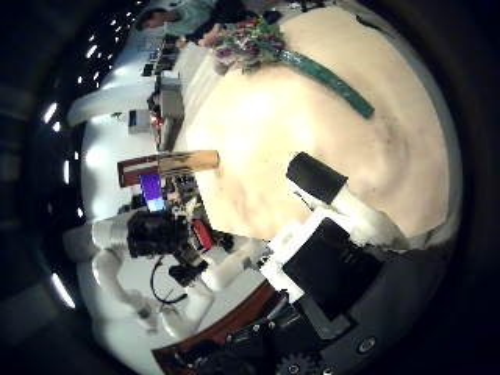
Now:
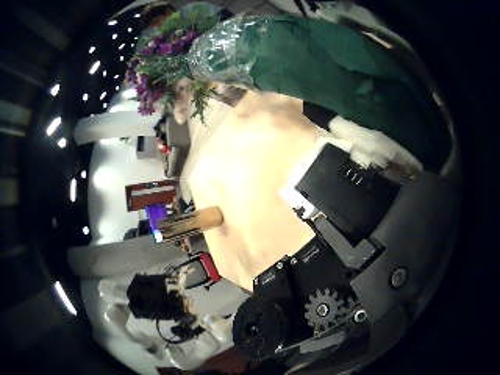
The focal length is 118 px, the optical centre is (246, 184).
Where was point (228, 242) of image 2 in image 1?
[224, 185]
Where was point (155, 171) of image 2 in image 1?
[147, 146]
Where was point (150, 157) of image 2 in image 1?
[142, 131]
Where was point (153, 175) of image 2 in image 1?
[145, 150]
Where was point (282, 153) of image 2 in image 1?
[274, 88]
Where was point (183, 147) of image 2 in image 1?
[176, 119]
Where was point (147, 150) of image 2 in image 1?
[139, 125]
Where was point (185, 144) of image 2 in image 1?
[178, 116]
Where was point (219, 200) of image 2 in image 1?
[216, 144]
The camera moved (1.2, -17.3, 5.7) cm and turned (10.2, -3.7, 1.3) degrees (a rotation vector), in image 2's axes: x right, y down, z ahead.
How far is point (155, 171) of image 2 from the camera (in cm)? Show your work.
Same point in image 1: (147, 146)
Lens distortion: too large to triangulate
Depth by eye ≈ 331.2 cm
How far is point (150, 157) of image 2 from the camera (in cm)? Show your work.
Same point in image 1: (142, 131)
Lens distortion: too large to triangulate
Depth by eye ≈ 321.6 cm
